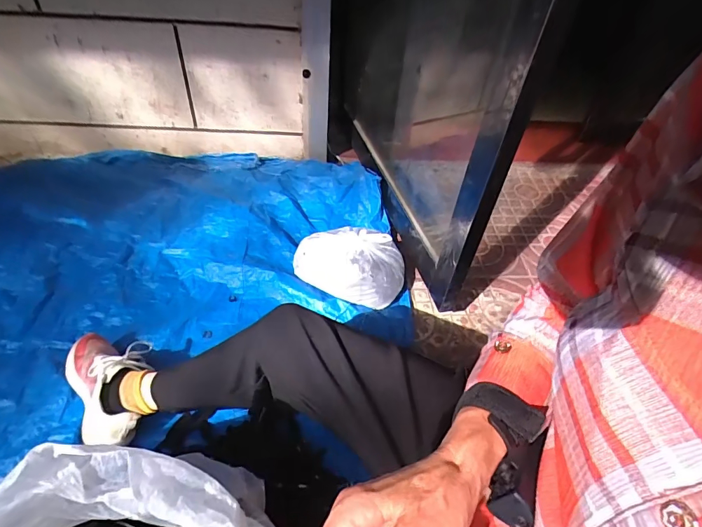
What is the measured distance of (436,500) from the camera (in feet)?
0.75

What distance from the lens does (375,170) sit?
115.9 centimetres

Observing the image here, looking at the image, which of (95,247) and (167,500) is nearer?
(167,500)

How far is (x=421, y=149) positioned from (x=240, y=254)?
87.4 cm

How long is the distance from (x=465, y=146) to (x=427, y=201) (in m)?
0.48

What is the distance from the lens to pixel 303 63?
45.26 inches

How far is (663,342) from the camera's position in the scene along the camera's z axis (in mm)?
178

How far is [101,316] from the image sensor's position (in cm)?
91.1

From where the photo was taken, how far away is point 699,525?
15.2cm

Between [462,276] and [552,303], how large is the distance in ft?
1.64

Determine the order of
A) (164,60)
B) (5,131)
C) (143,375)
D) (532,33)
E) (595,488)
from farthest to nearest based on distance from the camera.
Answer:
1. (5,131)
2. (164,60)
3. (143,375)
4. (532,33)
5. (595,488)

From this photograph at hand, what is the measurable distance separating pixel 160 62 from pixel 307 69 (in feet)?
1.28

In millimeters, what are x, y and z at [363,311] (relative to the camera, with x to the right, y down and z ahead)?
(30, 112, 950)

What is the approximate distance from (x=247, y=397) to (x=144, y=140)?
1007mm

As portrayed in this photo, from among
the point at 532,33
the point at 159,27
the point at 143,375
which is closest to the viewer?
the point at 532,33

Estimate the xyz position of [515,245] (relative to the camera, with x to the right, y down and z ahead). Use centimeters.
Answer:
(50.8, -5.5, 125.2)

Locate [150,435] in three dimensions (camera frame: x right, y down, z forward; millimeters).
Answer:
(-368, 316, 746)

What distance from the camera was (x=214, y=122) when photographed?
4.033ft

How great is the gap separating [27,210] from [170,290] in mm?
455

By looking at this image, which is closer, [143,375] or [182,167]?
[143,375]

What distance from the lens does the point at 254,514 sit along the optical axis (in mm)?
415

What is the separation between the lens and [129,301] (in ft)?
3.14

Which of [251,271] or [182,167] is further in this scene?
[182,167]
